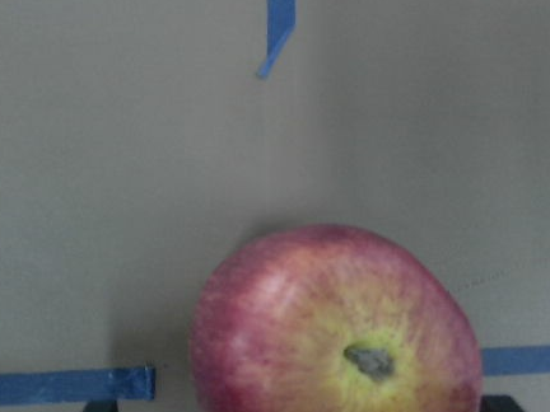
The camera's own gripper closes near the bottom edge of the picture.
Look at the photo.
**depth of the red apple at 338,356
In m, please. Number only.**
0.136

**distance left right from fingers to the red apple at 338,356? In m, please. Number only. Positive means left.**
-0.008

